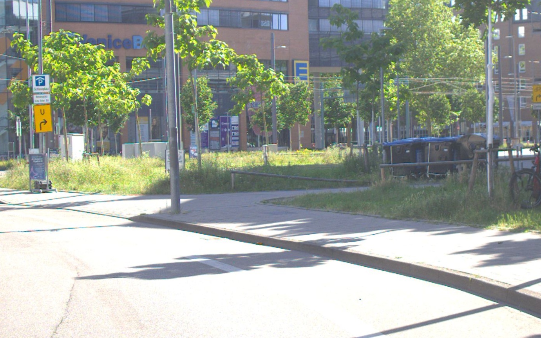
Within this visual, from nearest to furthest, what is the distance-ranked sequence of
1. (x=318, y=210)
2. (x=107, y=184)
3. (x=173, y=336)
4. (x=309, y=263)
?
1. (x=173, y=336)
2. (x=309, y=263)
3. (x=318, y=210)
4. (x=107, y=184)

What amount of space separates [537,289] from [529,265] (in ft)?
6.48

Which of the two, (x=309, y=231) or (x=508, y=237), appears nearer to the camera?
(x=508, y=237)

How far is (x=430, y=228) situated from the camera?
20.6m

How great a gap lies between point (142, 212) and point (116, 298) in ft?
55.4

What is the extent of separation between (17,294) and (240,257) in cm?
499

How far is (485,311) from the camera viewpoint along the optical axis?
39.0ft

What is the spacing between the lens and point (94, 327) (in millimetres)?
11294

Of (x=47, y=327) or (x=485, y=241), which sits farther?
(x=485, y=241)

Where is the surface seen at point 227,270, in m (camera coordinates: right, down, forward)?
(-0.53, 1.24, 16.44)

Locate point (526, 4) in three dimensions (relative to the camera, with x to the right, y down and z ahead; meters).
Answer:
(4.52, -2.89, 23.81)

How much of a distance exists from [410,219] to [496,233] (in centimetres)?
397

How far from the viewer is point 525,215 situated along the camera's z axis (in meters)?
21.0

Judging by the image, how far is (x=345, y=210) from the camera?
25.8m

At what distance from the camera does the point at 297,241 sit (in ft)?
66.6

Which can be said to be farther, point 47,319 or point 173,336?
point 47,319

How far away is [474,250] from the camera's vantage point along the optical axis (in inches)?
651

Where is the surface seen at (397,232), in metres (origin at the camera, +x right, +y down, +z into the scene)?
(1.91, 0.95, 20.26)

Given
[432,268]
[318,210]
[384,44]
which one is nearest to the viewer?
[432,268]

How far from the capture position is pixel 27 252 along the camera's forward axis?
64.2 ft

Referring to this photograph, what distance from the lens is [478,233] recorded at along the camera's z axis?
19138 mm

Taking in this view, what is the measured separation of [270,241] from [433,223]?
270 cm

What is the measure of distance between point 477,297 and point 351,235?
7.31 metres
